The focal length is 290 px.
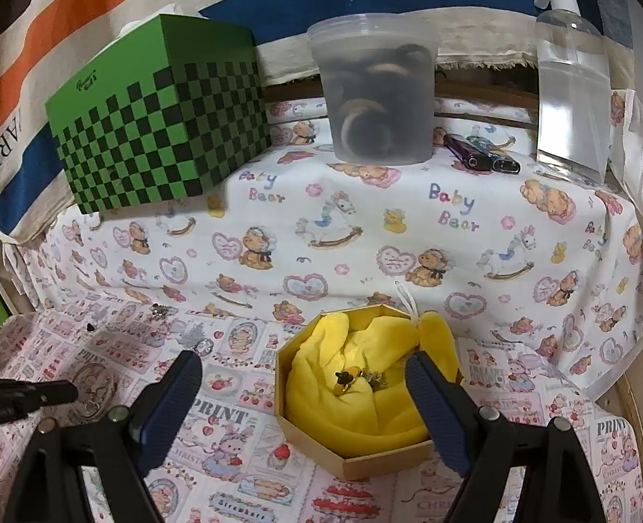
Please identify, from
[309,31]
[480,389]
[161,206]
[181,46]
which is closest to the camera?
[181,46]

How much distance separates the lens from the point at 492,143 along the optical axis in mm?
204

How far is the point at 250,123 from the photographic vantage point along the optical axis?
232 millimetres

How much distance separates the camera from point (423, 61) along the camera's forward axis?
0.480ft

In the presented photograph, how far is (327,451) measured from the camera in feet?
0.414

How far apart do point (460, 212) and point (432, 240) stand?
28 mm

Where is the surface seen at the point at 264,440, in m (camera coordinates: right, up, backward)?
(-0.038, -0.123, -0.168)

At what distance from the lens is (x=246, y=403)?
19.5cm

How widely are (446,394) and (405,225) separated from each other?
0.125 m

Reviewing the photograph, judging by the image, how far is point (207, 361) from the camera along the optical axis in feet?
0.765

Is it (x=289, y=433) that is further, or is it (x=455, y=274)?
(x=455, y=274)

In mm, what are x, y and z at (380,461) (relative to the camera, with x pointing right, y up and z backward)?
(34, -106, -124)

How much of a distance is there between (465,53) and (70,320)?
565mm

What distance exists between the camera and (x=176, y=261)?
0.248 metres

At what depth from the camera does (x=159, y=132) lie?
0.154 meters

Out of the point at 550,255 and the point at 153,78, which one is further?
the point at 550,255

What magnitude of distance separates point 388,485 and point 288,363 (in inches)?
4.30

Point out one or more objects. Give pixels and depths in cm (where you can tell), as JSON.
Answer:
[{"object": "hexagonal cardboard box", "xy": [355, 462], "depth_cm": 12.1}, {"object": "clear spray bottle", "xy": [571, 75]}, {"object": "lidded translucent tub", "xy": [375, 95], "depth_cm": 16.1}, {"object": "green checkered box", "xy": [156, 117], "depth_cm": 14.8}, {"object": "dark stone", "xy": [347, 377], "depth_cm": 19.3}]
